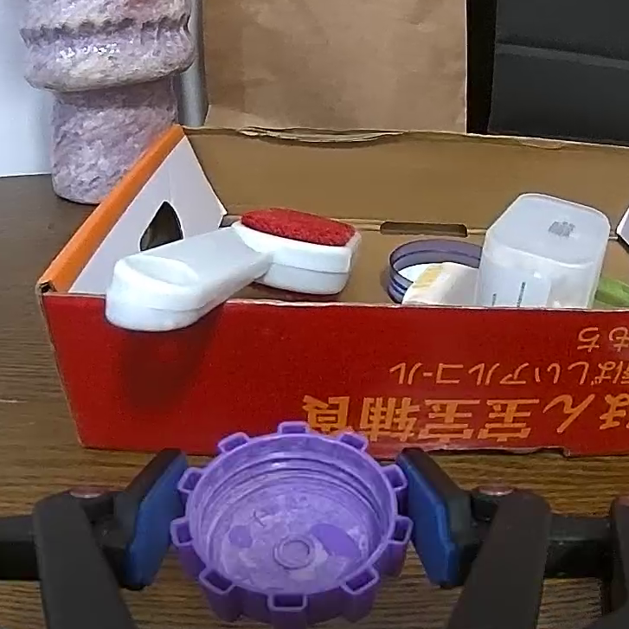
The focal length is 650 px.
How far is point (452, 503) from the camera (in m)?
0.114
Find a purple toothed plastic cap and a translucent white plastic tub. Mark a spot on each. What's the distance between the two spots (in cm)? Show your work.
Purple toothed plastic cap: pixel (291, 537), depth ≈ 12.6 cm
Translucent white plastic tub: pixel (542, 255), depth ≈ 20.9 cm
Gap in the image plane ≈ 10.7 cm
Depth gap = 20.9 - 12.6 = 8.3 cm
Total distance = sqrt(gap in the image plane^2 + depth gap^2) = sqrt(10.7^2 + 8.3^2) = 13.5 cm
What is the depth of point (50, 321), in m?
0.208
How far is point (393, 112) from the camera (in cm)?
46.2
